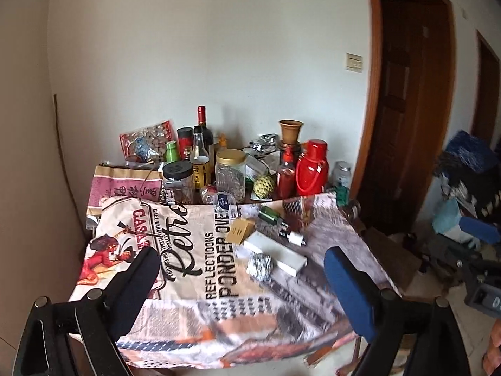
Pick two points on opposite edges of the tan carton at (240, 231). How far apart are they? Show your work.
Physical size ~ 7.4 cm
Endpoints: (234, 244), (247, 218)
Apparent size = sqrt((247 - 234)**2 + (244 - 218)**2) = 29 px
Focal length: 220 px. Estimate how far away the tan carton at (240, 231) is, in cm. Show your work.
Distance from the camera = focal length * physical size / apparent size = 220 * 7.4 / 29 = 56.1 cm
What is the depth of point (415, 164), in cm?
130.9
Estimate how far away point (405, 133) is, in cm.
134.2
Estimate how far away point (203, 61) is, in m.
0.732
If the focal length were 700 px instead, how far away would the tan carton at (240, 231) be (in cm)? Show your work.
Distance from the camera = focal length * physical size / apparent size = 700 * 7.4 / 29 = 178.6 cm
